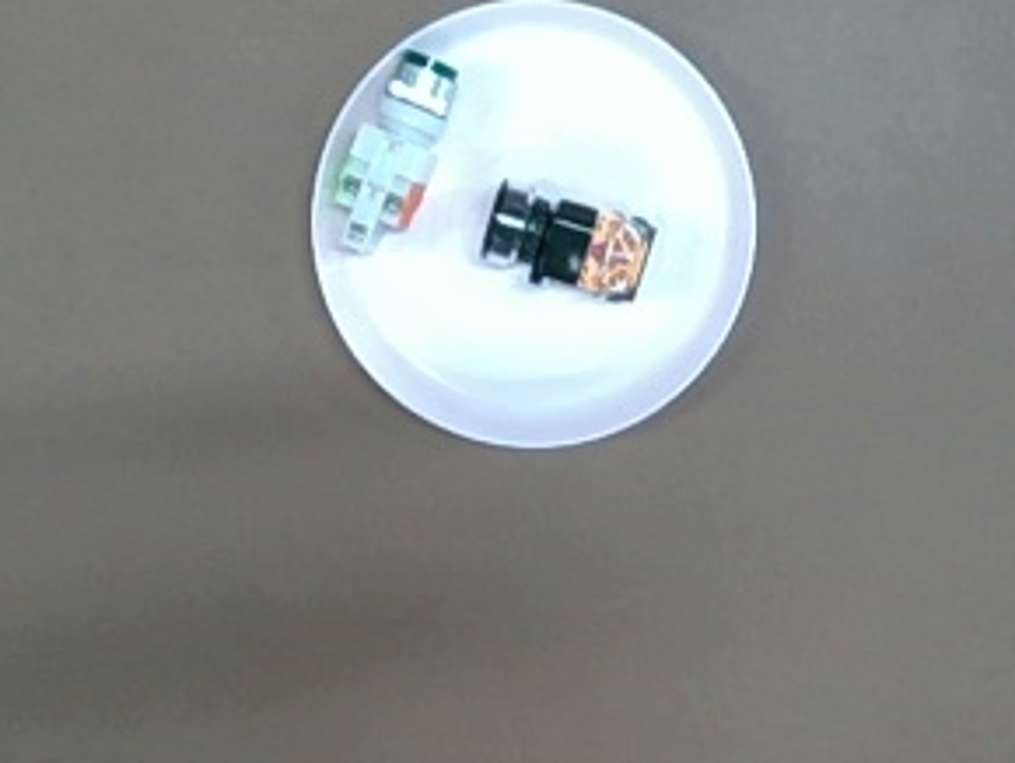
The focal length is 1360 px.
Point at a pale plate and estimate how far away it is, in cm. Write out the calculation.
Location: (579, 103)
Opposite edges: (533, 1), (533, 446)
Size in the image = 446 − 1 = 445 px
Physical size ≈ 18.6 cm
Distance from the camera = focal length × physical size ÷ size in the image = 1360 × 18.6 ÷ 445 = 56.8 cm
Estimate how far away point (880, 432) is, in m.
0.593
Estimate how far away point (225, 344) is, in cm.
59.4
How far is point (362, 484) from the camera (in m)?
0.602
